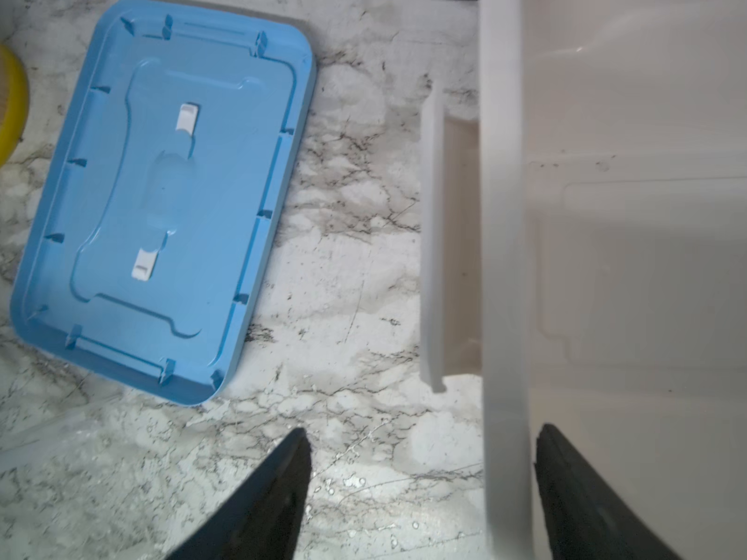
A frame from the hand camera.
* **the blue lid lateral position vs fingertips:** Left: 10.3in
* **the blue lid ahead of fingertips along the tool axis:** 8.1in
